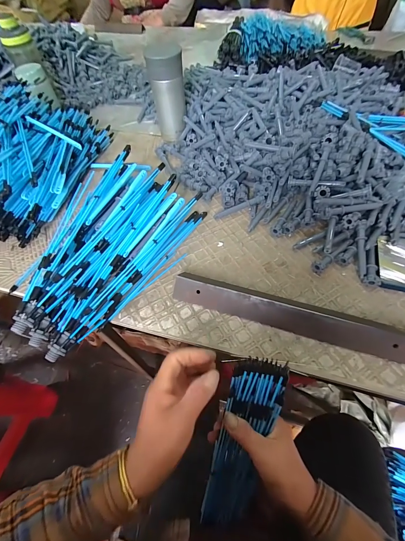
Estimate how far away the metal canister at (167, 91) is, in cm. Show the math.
Endpoints: (159, 41), (175, 140)
Physical size ≈ 21.8 cm
Size in the image = √((175 − 159)² + (140 − 41)²) = 100 px
Focal length ≈ 260 px
Depth = focal length × physical size / size in the image = 260 × 21.8 / 100 = 56.7 cm
